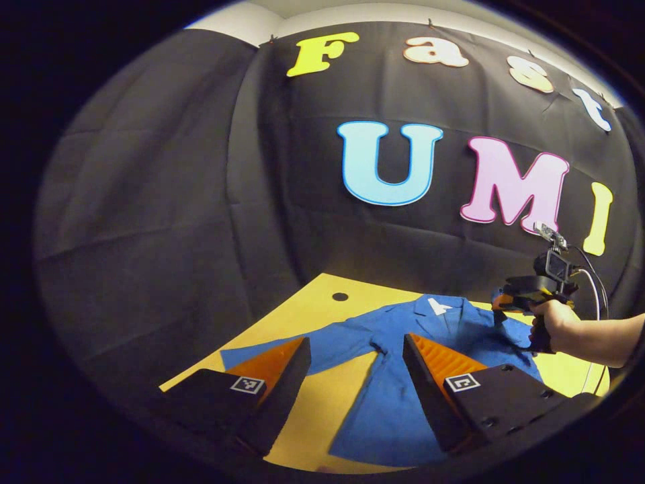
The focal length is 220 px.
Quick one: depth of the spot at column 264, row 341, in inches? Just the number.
16.8
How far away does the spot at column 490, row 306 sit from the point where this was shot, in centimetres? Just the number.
51.2
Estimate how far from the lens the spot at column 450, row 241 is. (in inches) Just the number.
21.6
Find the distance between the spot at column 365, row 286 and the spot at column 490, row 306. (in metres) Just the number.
0.440
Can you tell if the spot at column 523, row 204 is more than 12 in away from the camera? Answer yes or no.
yes
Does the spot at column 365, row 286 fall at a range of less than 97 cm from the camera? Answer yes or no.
yes
